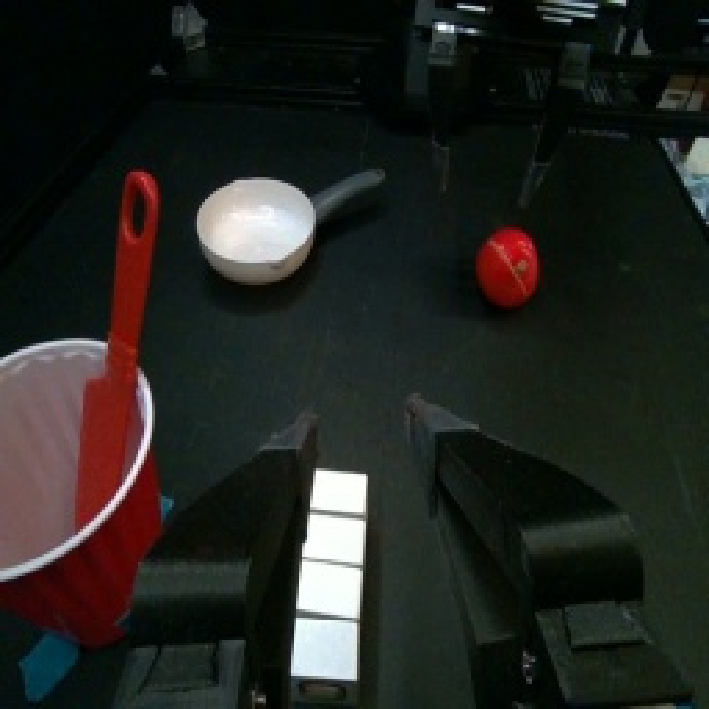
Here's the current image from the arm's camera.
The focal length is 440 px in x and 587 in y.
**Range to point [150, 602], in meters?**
0.069m

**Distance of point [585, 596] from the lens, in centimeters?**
7.1cm

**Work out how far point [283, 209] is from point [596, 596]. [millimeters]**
476mm

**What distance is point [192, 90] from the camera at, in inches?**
28.4in

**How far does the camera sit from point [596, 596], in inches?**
2.8in

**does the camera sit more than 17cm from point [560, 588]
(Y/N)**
N

